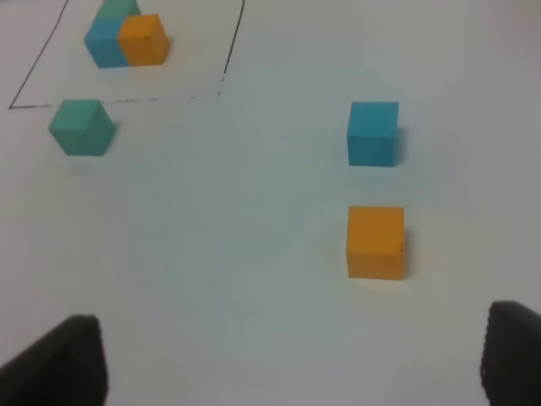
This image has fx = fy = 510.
Input: 0.02 m: is the orange block @ (374, 251) wider than that? Return a boolean.
Output: true
Input: 0.02 m: is the sky-blue block @ (373, 128) wider than that? Return a boolean.
Output: true
Input: What is the depth value of the teal-green cube @ (81, 126) (metres)? Answer in a sentence.
Output: The depth of the teal-green cube @ (81, 126) is 0.465 m.
Input: Which of the orange block @ (374, 251) and the sky-blue block @ (373, 128) is at the front, depth-wise? Answer in a sentence.
Output: Out of the orange block @ (374, 251) and the sky-blue block @ (373, 128), closest to the camera is the orange block.
